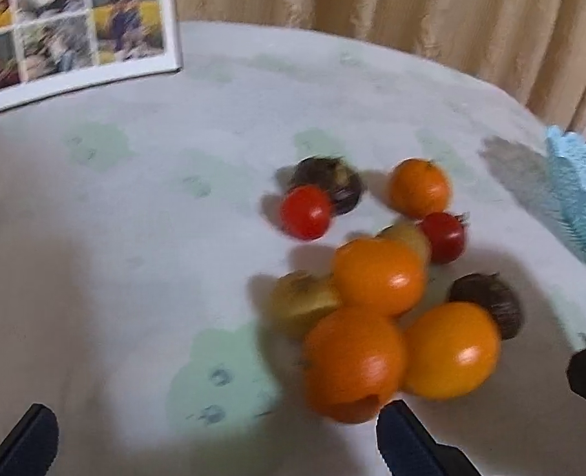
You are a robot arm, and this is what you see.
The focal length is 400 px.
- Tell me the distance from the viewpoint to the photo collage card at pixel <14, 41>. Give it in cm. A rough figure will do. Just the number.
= 24
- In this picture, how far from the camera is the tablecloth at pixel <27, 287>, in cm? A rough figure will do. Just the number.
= 14
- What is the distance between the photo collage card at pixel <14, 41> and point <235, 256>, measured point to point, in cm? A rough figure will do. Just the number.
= 27
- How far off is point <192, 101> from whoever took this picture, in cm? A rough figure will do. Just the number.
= 30
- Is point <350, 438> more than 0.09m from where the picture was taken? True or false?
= true
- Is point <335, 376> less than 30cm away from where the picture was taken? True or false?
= true
